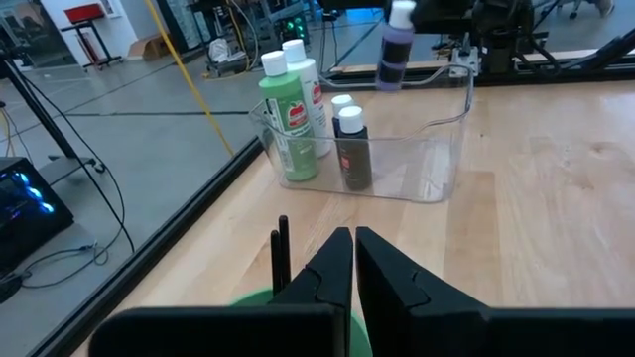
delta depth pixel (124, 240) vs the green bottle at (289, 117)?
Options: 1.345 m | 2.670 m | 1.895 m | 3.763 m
1.345 m
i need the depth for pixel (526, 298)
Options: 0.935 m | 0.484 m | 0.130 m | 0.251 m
0.251 m
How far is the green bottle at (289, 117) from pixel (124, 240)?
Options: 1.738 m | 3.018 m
1.738 m
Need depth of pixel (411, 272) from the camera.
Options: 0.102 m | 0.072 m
0.072 m
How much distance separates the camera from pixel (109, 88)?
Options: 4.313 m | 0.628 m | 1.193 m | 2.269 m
4.313 m
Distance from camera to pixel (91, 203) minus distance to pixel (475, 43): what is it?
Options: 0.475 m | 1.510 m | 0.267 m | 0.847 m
1.510 m
